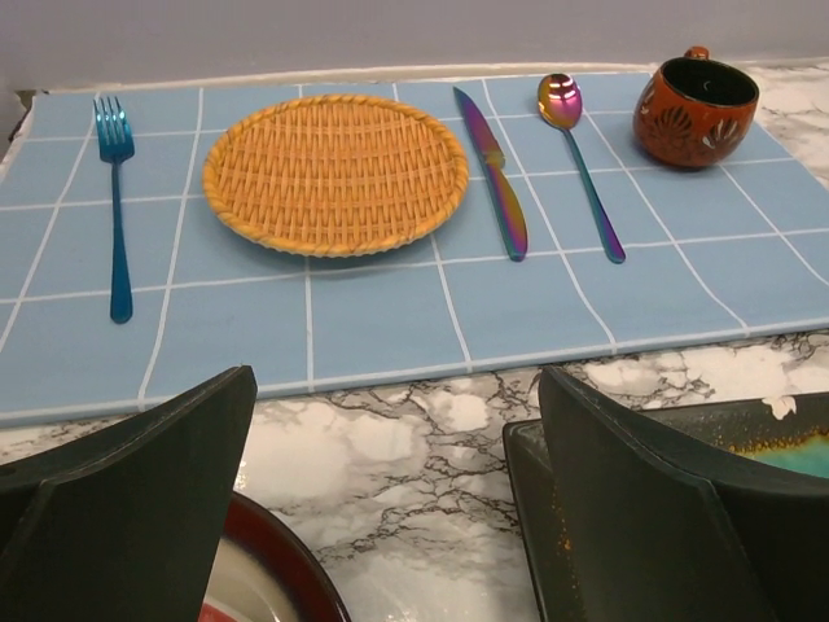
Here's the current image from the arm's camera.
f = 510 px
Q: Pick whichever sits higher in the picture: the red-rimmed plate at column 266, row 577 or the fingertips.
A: The fingertips.
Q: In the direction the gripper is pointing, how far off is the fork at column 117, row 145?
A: Around 255 millimetres.
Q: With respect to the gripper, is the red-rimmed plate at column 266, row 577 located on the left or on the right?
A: Left.
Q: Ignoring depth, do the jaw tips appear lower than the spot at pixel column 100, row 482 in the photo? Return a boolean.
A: False.
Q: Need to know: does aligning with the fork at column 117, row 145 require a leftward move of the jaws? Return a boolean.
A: True
